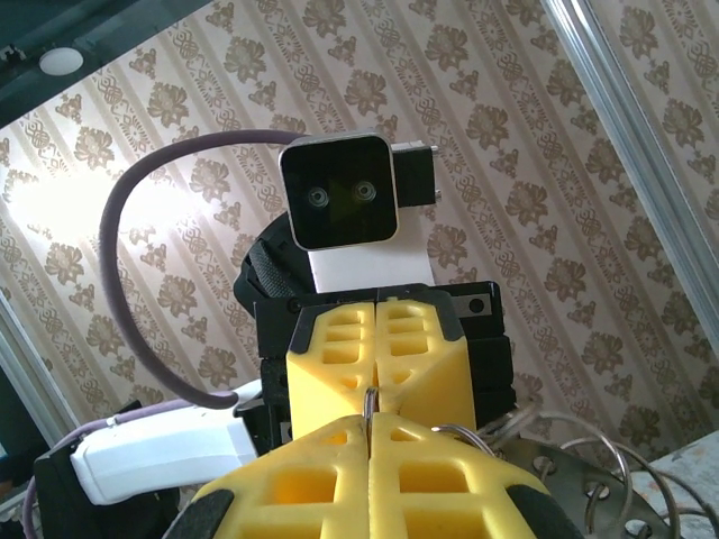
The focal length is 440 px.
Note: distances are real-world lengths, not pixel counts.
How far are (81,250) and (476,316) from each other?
738 mm

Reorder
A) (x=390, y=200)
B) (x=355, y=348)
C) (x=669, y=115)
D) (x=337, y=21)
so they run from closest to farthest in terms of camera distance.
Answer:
(x=355, y=348)
(x=390, y=200)
(x=669, y=115)
(x=337, y=21)

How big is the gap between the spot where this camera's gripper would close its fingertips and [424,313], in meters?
0.056

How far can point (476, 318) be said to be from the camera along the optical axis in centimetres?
18.1

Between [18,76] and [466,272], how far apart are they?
127.04 inches

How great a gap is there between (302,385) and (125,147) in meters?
0.721

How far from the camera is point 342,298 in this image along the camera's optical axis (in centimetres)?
17.6

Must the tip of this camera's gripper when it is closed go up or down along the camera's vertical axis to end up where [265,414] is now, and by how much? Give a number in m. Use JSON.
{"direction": "down", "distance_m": 0.058}

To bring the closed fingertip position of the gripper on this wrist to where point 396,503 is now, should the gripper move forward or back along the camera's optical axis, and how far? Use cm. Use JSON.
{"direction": "back", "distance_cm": 3.4}

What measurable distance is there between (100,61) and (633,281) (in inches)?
124.75

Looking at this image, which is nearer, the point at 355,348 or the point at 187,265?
the point at 355,348

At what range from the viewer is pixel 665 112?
1.958 feet

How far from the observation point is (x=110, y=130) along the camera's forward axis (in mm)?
694

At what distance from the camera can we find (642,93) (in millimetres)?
618

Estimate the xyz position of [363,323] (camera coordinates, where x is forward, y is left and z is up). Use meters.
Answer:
(0.139, 0.000, -0.017)

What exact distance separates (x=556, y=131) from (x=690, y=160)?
0.181 meters

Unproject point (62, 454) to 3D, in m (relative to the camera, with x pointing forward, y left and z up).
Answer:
(0.354, 0.246, -0.151)

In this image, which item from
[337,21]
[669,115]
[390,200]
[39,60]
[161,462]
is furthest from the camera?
[39,60]

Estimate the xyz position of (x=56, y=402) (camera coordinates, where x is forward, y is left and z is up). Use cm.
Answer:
(73.7, 52.0, -22.7)

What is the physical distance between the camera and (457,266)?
69.9 cm

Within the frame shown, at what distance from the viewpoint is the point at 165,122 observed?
2.266ft

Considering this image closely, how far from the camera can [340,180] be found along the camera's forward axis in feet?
0.543

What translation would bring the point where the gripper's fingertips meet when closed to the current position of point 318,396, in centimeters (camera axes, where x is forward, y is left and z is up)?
(1.7, 1.2, 0.4)

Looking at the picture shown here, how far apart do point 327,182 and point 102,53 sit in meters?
3.269

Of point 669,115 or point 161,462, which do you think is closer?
point 161,462

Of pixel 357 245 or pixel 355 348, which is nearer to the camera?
pixel 355 348

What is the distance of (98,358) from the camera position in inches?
28.72
